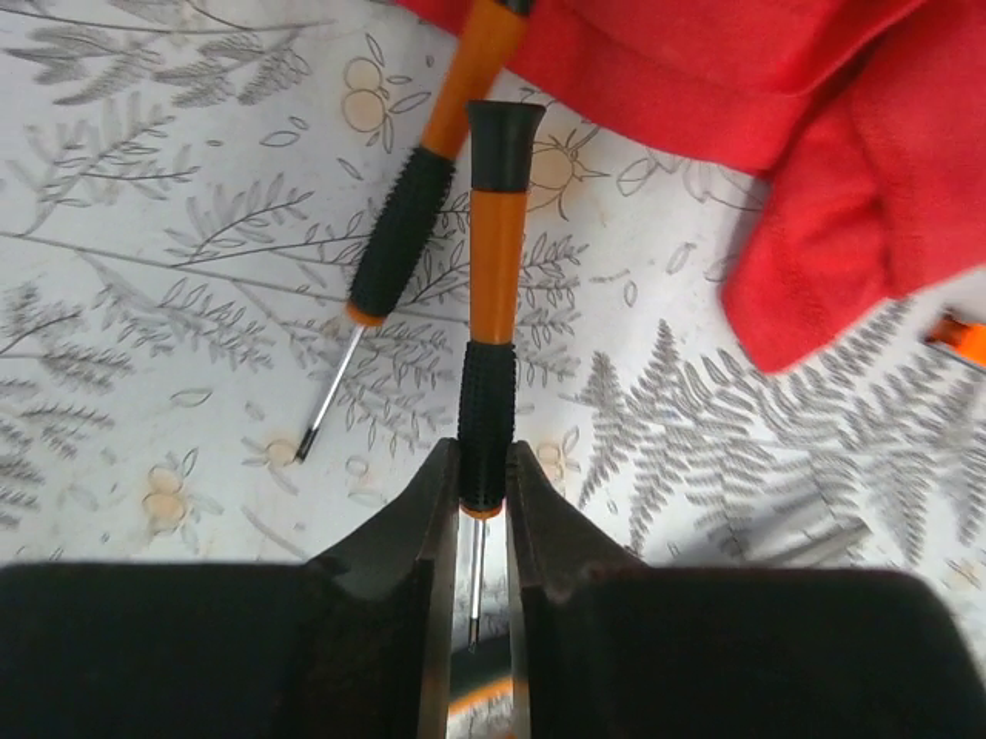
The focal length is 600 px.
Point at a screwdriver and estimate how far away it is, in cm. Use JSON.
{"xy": [495, 26], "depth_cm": 12.4}
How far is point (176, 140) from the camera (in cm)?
14.4
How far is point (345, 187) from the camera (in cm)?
14.8
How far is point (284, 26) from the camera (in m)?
0.136
